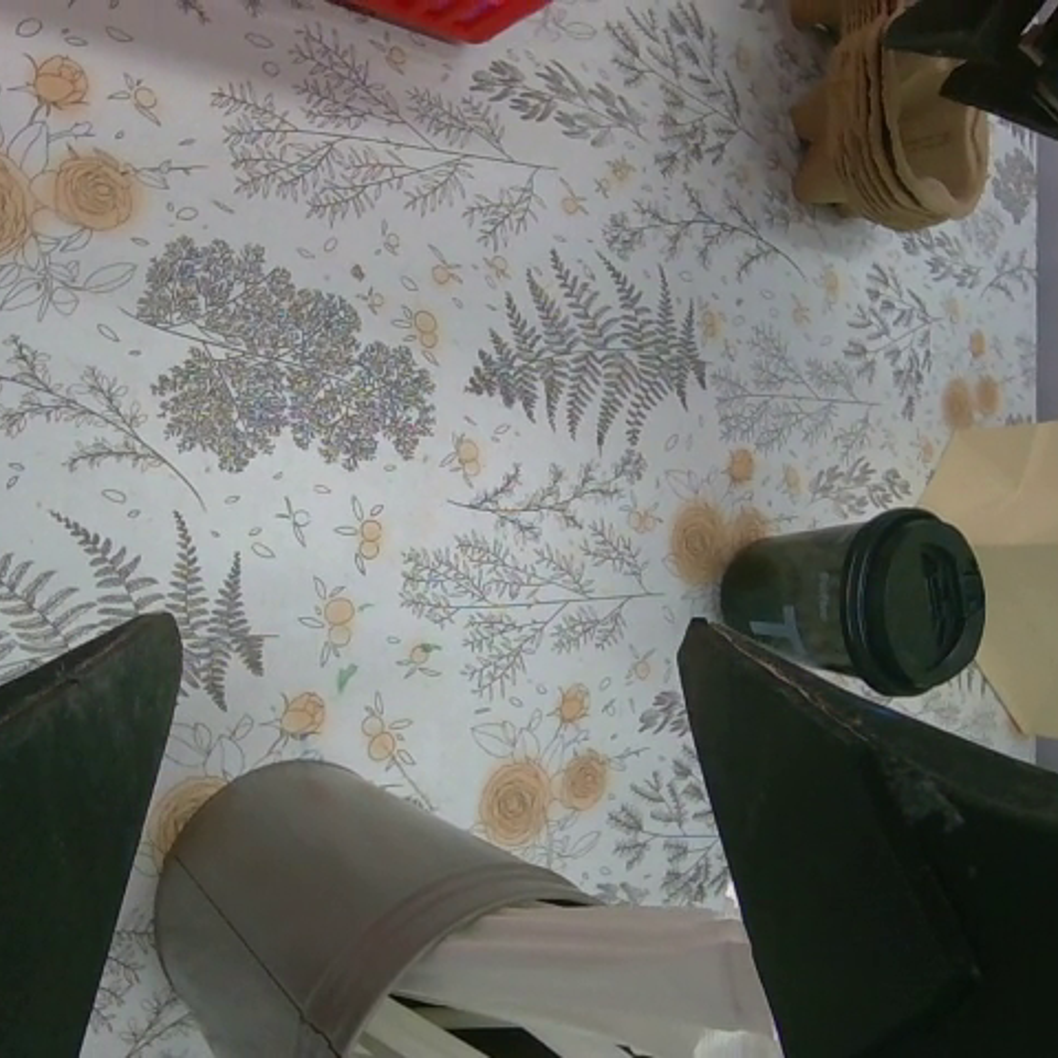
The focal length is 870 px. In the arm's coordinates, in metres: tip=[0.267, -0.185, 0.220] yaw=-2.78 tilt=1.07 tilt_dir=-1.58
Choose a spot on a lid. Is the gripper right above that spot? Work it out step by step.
Lid: at (913, 589)
Spot straight below the gripper: (136, 621)
Offset right in the image ~ 0.317 m
Offset up in the image ~ 0.014 m
Image right, in the arm's axes = (cos(yaw), sin(yaw)) = (cos(-2.78), sin(-2.78)) = (-0.935, -0.354)
Image up, in the arm's axes = (-sin(yaw), cos(yaw)) = (0.354, -0.935)
Move = offset right * image right + offset up * image up = 0.317 * (-0.935, -0.354) + 0.014 * (0.354, -0.935) = (-0.291, -0.125) m
Goal = tip + move = (0.267, -0.185) + (-0.291, -0.125) = (-0.024, -0.310) m
Distance to move = sqrt((-0.291)**2 + (-0.125)**2) = 0.317 m
Lined up (within 0.02 m)? 0.317 >= 0.02, so no
